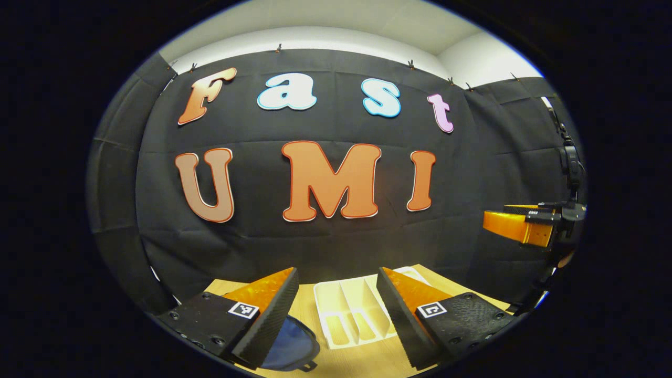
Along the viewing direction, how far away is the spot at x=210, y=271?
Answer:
about 61.6 cm
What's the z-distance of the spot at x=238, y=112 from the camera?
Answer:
about 57.0 cm
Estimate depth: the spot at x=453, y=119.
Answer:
about 83.1 cm
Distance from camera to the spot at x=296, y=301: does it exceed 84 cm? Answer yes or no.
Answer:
no
